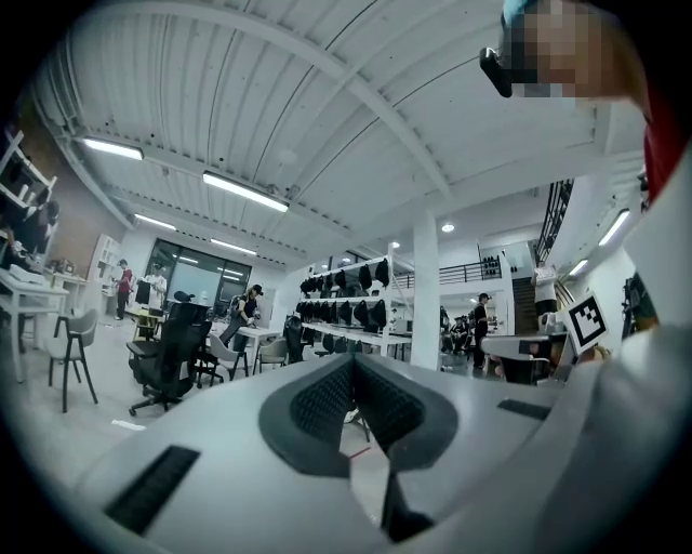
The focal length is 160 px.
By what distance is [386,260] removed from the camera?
162.6cm

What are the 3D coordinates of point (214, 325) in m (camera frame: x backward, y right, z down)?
(-4.090, -4.199, 1.569)

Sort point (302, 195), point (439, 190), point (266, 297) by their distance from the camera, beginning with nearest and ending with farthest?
point (439, 190), point (302, 195), point (266, 297)

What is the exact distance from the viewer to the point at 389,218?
2469 mm

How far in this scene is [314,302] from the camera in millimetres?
2542

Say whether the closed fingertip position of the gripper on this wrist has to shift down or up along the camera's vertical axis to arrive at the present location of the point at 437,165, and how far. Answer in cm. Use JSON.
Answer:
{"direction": "up", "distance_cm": 124.3}

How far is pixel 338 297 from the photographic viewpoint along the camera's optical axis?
2399 mm

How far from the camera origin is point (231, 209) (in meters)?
2.669

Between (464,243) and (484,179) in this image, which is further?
(464,243)

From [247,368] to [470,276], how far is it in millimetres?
8170

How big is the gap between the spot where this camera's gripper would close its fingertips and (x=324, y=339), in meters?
2.024

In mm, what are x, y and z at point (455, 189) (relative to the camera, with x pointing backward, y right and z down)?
(-1697, 1322, -1063)

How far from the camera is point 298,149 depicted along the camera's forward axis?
5.064ft

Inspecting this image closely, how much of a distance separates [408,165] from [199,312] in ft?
8.286

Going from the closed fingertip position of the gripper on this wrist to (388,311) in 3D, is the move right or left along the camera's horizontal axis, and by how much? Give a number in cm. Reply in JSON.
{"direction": "right", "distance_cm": 34.9}

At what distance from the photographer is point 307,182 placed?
203.7 centimetres

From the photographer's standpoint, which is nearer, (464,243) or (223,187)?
(223,187)

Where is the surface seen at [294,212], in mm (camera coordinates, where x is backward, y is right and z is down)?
(-2440, -885, -995)

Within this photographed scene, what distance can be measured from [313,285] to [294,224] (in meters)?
1.382

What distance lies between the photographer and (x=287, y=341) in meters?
2.146

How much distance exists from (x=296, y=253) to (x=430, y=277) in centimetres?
369.1

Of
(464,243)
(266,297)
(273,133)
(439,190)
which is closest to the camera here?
(273,133)

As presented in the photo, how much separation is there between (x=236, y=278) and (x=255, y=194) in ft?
11.582

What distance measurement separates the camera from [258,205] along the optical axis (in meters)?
2.561

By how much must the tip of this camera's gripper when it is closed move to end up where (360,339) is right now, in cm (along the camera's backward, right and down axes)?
(-152.0, 10.3, 62.1)

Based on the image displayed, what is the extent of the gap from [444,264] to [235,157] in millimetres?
7906
